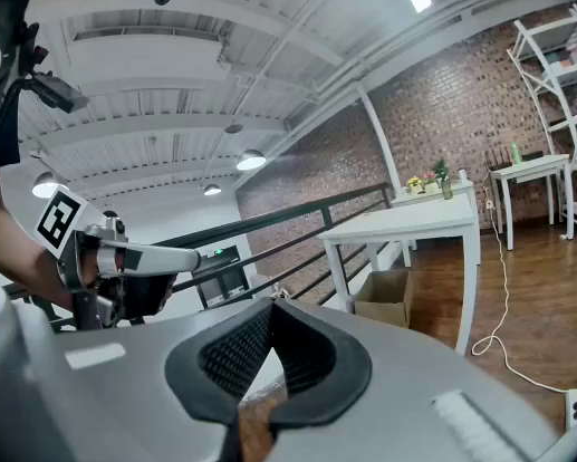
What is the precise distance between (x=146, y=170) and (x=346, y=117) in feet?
15.13

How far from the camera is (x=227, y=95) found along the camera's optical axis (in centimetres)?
200.4

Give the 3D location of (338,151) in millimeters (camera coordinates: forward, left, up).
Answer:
(2634, -868, 1338)

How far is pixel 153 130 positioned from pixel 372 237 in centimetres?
298.1

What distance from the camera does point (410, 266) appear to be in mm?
1621

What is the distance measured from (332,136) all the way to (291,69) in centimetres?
125.9

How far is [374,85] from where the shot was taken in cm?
177.7

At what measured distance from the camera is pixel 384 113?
187.3 centimetres

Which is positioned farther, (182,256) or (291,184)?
(291,184)

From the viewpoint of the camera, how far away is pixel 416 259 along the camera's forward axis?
168.6 centimetres

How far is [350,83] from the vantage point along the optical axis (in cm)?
191.8

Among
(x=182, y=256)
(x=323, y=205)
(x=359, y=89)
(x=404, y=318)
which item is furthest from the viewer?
(x=359, y=89)

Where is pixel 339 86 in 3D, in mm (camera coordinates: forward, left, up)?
(1897, -778, 2043)

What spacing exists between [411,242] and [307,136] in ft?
8.38

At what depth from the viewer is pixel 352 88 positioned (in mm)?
1913

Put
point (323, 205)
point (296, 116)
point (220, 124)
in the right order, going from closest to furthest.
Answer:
point (323, 205) < point (220, 124) < point (296, 116)

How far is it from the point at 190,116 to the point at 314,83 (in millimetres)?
2035

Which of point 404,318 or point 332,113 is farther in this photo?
point 332,113

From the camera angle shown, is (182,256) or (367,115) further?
(367,115)

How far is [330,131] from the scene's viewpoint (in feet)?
8.53

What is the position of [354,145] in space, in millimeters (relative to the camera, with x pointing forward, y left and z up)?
(2388, -1054, 1323)

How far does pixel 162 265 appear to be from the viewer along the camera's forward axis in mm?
152

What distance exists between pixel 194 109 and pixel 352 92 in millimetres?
2495
